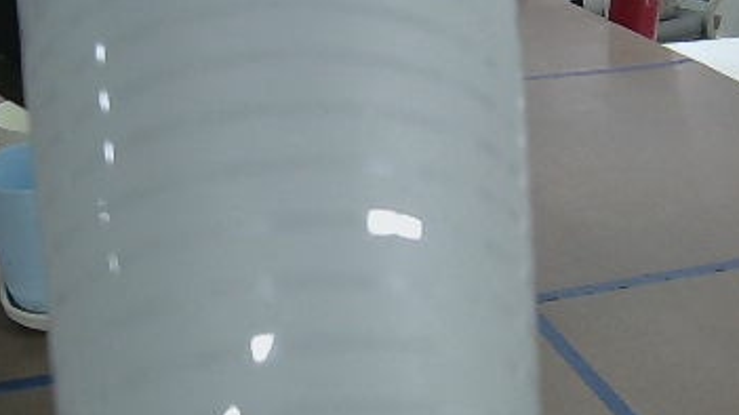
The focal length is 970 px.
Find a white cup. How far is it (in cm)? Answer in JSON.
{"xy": [274, 91], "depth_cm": 11.1}
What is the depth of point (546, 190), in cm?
73.3
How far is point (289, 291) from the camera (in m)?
0.106
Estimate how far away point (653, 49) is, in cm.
106.9
